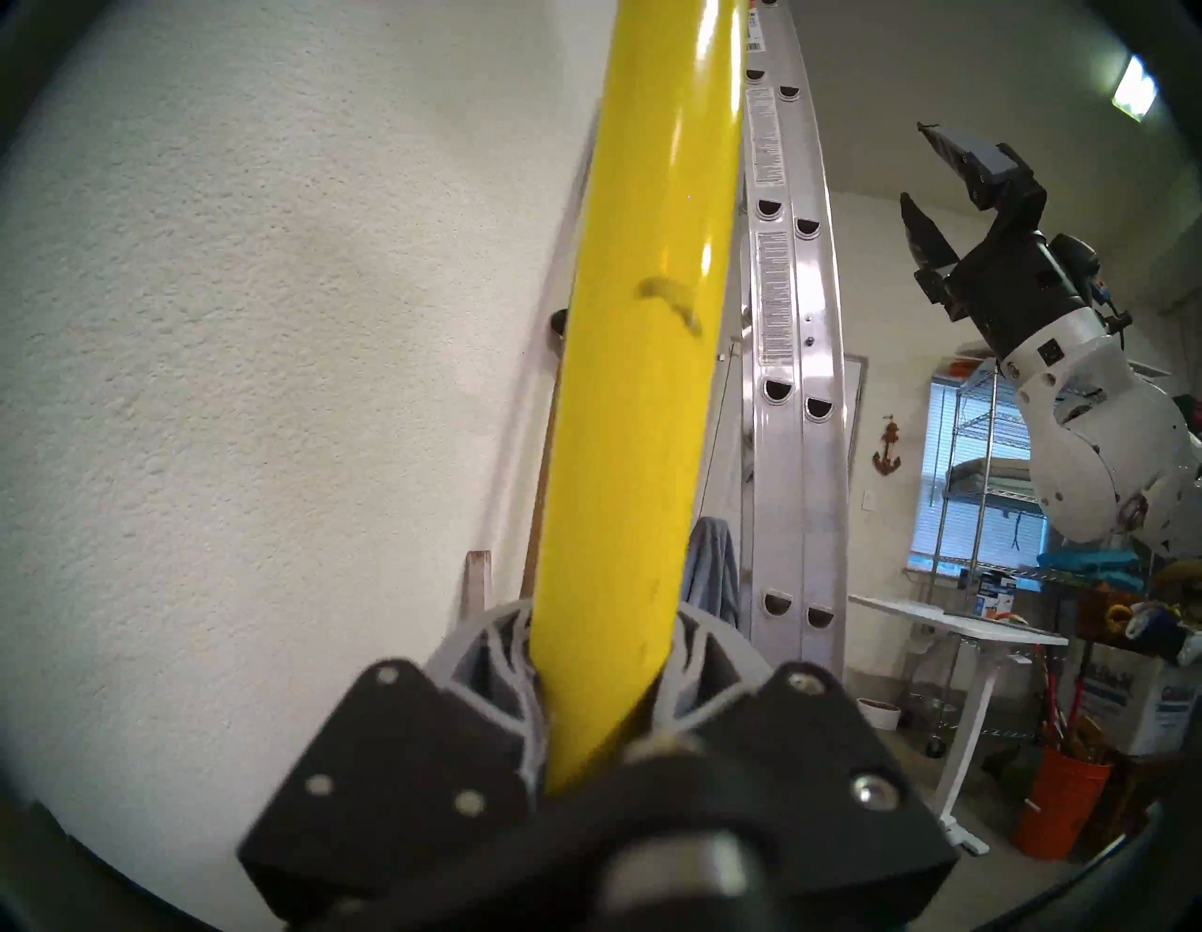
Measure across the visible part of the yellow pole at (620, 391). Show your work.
Actual span ≈ 2.8 cm
Edges: (560, 383), (706, 404)
Span in pixels = √((706 − 560)² + (404 − 383)²) = 148 px
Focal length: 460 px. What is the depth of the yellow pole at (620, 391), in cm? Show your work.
Depth = focal length × actual span ÷ span in pixels = 460 × 2.8 ÷ 148 = 8.7 cm
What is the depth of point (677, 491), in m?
0.086
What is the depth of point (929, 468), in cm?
258.0
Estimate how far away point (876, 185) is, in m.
2.626
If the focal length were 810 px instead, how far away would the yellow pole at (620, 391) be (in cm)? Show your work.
Depth = focal length × actual span ÷ span in pixels = 810 × 2.8 ÷ 148 = 15.3 cm
